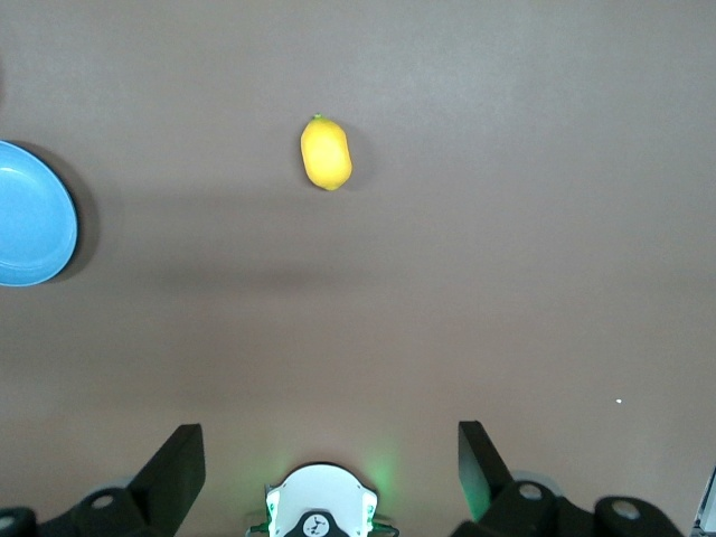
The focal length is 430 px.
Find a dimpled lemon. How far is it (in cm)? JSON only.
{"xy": [324, 142], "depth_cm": 51.7}
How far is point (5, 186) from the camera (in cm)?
57.4
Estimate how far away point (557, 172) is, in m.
0.575
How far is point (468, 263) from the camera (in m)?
0.616
